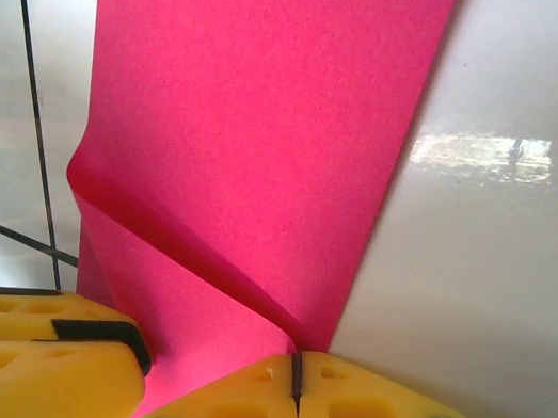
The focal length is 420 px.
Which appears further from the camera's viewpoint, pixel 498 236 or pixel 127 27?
pixel 127 27

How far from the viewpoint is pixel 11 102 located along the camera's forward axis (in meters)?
0.16

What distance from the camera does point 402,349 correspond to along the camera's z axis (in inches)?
3.08

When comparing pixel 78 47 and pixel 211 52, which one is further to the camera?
pixel 78 47

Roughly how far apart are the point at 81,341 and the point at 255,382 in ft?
0.16

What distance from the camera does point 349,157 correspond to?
0.08 meters

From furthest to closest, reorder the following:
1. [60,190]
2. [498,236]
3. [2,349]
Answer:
[60,190] → [2,349] → [498,236]

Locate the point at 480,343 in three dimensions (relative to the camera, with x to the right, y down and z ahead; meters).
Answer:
(0.034, 0.023, 0.069)

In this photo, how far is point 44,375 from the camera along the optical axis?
0.08 meters

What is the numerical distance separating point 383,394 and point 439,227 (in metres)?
0.03

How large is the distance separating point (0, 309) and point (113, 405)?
5.1 cm

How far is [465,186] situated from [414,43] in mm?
24

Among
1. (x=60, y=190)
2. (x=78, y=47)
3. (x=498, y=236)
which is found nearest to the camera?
(x=498, y=236)

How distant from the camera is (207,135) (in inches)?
3.87

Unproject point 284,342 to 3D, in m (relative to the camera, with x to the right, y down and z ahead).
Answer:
(0.001, 0.030, 0.093)

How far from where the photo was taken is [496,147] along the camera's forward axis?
0.206 feet

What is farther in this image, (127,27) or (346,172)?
(127,27)

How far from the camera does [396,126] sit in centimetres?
7.2

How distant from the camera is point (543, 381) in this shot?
0.210ft

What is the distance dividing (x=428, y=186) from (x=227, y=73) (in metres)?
0.05

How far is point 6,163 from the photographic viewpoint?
0.554 ft

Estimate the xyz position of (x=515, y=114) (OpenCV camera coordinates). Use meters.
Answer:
(0.035, -0.014, 0.061)

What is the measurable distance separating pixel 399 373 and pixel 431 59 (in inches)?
2.24
